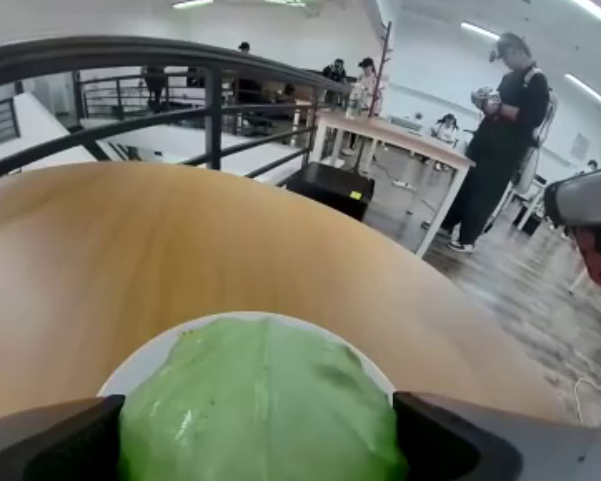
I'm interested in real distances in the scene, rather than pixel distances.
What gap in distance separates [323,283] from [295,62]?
652.6cm

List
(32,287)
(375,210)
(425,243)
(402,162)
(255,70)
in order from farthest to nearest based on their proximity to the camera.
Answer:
(402,162) → (375,210) → (425,243) → (255,70) → (32,287)

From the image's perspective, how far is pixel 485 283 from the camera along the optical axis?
1.863 metres

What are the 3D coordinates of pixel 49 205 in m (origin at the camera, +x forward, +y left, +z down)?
(0.204, 0.283, -0.050)

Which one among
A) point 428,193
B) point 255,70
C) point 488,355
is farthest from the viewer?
point 428,193

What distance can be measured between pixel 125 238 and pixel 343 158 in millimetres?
3788

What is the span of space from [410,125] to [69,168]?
6358 millimetres

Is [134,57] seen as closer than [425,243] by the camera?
Yes

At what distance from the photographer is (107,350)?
0.104 metres

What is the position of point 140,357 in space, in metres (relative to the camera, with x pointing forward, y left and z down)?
(0.101, 0.080, 0.058)

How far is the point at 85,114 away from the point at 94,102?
35.7 centimetres

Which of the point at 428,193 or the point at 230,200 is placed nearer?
the point at 230,200

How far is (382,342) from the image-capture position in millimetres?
154

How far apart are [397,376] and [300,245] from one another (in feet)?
0.440

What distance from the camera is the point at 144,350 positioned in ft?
0.344

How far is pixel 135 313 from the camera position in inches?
5.07

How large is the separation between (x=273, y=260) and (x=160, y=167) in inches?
10.04

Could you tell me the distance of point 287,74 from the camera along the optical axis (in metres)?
1.332

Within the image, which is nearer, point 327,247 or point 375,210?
point 327,247

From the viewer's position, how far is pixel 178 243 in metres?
0.194

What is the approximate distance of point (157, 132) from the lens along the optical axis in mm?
4087

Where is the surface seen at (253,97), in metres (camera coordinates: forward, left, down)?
(3.619, 0.660, -2.229)

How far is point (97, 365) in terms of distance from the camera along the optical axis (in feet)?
0.311
